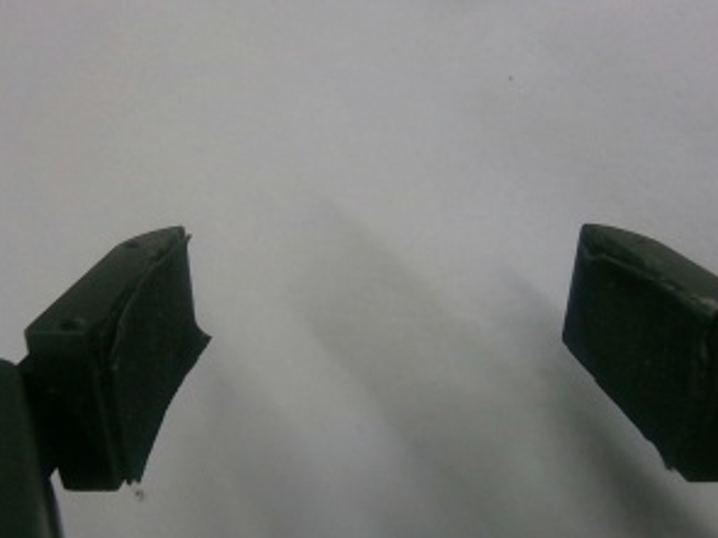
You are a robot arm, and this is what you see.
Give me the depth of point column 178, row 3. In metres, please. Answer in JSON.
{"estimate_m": 0.195}
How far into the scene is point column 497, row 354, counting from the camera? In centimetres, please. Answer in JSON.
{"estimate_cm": 11.9}
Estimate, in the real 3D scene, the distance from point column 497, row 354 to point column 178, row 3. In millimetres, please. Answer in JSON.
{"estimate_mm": 172}
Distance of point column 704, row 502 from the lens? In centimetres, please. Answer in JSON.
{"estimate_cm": 9.9}
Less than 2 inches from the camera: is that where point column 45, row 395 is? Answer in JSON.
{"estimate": false}
